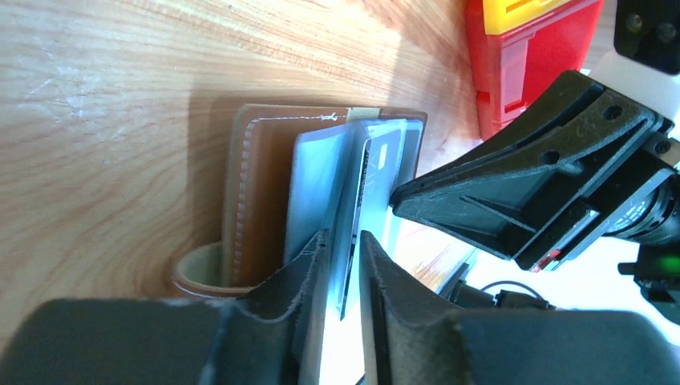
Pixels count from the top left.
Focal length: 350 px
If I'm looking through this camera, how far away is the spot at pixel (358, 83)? 15.3 centimetres
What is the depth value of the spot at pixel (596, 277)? 71.7 centimetres
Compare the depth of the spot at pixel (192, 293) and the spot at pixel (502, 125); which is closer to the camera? The spot at pixel (192, 293)
